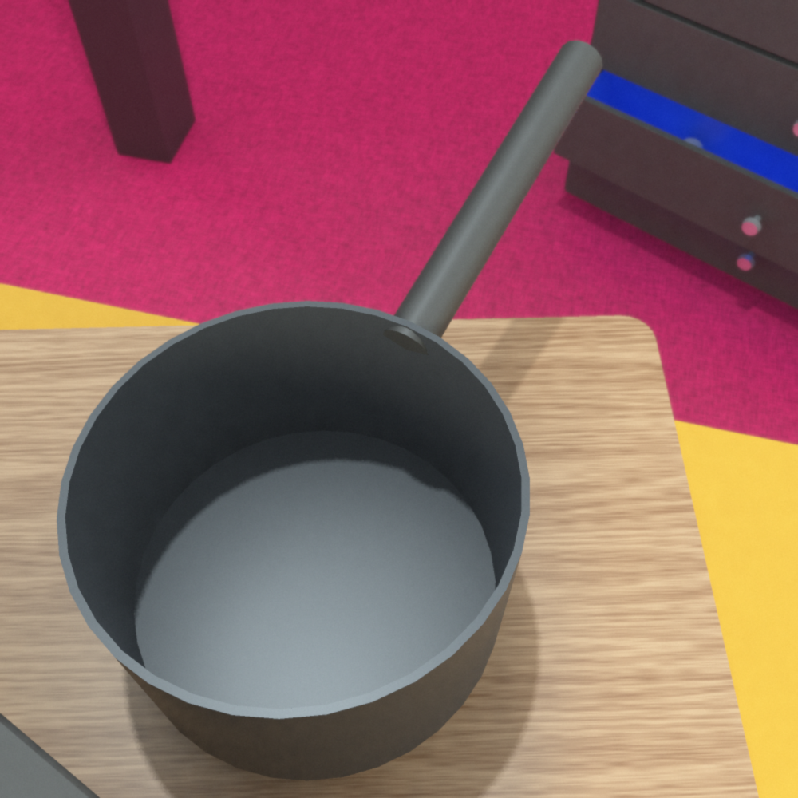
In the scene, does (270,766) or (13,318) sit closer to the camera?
(270,766)

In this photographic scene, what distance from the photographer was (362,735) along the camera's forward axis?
0.33 meters

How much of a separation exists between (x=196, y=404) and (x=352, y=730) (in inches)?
6.36

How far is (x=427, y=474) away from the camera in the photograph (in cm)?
44.7

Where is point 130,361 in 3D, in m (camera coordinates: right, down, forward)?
(-0.140, -0.020, 0.491)

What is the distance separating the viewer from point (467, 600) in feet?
1.35

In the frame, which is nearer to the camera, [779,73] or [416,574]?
[416,574]

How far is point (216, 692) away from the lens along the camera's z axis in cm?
38.9

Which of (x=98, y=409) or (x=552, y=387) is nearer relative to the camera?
(x=98, y=409)

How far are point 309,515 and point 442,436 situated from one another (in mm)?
72

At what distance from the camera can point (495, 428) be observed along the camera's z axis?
369mm

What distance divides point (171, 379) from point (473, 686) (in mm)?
178

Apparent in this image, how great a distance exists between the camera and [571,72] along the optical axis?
0.43 metres

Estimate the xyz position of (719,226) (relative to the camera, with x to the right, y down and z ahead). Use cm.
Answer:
(50.3, -27.1, 147.9)

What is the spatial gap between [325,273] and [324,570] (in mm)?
1265

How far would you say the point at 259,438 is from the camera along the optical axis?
0.46m

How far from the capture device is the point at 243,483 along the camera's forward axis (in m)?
0.45
